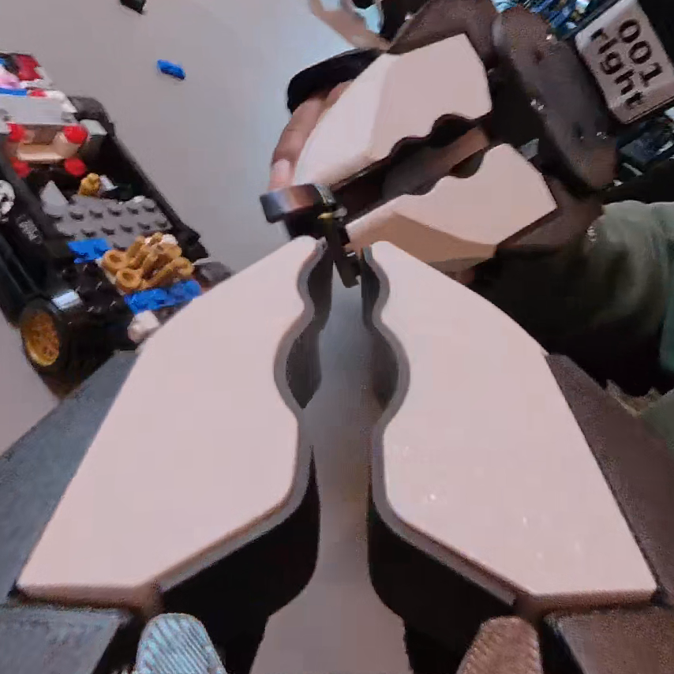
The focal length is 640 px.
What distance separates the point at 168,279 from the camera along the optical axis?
225 millimetres

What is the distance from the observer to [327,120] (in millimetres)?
160

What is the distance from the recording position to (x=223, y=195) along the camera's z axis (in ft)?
1.071

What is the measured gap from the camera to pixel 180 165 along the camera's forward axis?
0.319 m

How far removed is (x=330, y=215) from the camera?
13.8 centimetres

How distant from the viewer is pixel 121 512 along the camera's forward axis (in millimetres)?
72

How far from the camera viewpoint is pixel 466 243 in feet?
0.560

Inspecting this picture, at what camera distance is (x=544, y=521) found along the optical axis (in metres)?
0.071

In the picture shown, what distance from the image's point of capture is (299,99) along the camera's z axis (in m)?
0.241
